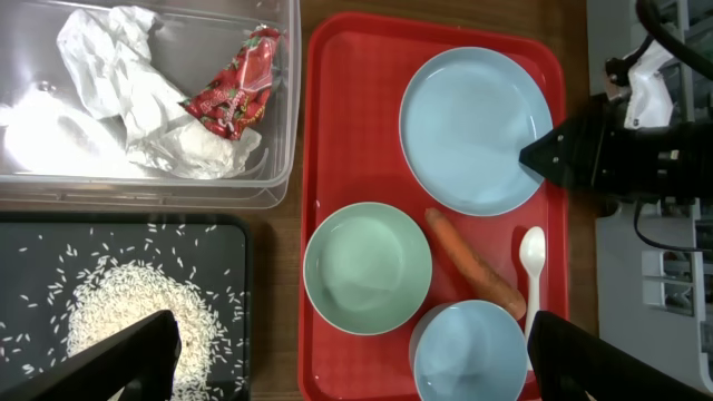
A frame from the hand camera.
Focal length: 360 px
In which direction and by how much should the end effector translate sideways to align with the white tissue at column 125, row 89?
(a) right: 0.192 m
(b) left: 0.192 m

(b) left: 0.192 m

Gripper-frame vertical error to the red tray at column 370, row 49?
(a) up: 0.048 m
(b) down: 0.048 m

(a) up: 0.048 m

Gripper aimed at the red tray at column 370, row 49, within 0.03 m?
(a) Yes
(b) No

(b) No

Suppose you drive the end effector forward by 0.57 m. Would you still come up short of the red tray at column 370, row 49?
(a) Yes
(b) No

(b) No

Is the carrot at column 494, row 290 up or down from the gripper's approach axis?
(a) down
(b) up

(a) down

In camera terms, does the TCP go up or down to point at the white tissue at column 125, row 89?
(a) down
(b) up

(b) up

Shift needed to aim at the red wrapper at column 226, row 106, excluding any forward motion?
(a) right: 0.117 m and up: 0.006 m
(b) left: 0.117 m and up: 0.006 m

(b) left: 0.117 m and up: 0.006 m

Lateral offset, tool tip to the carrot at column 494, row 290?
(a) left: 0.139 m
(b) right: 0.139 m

(b) right: 0.139 m

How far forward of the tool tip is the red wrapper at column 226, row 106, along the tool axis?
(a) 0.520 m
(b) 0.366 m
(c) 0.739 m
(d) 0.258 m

(d) 0.258 m

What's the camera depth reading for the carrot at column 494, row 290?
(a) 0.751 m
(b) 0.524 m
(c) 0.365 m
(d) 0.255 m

(c) 0.365 m

